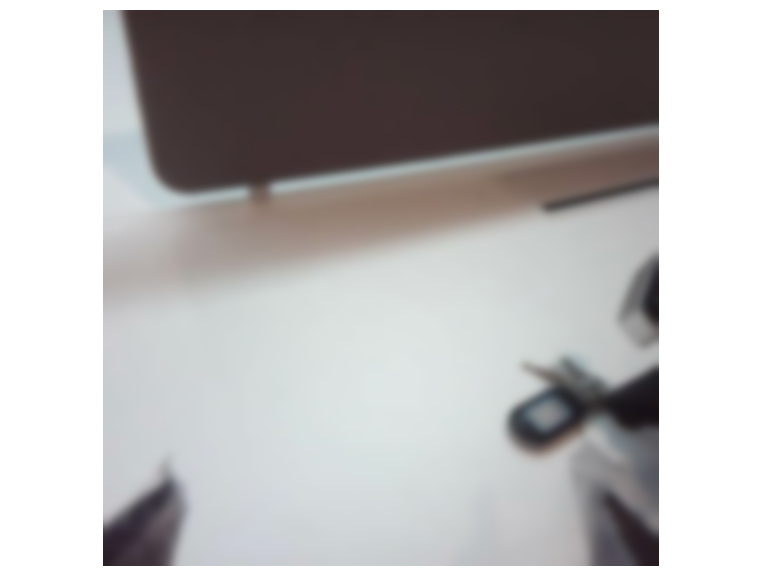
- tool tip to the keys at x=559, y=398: 34.9 cm
